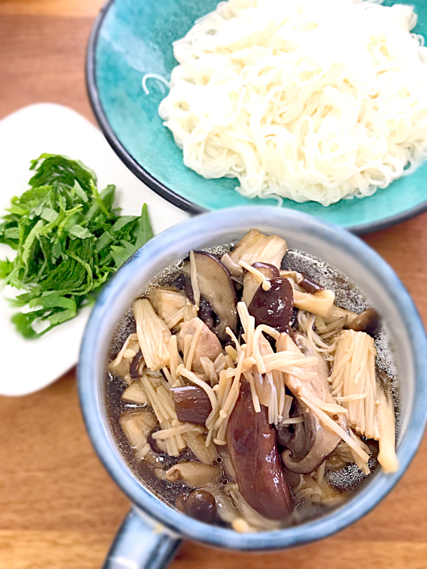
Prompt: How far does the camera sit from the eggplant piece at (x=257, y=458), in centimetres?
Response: It's 25.8 centimetres away.

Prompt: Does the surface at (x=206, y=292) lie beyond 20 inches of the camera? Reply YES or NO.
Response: NO.

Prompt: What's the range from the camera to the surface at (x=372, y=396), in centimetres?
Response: Looks like 26.7 centimetres.

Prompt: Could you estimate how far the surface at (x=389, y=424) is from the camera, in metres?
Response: Somewhere near 0.263 metres.

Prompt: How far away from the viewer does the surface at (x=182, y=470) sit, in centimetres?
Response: 27.2 centimetres.

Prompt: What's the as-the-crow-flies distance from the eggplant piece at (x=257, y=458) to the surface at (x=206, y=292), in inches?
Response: It comes to 2.6 inches.

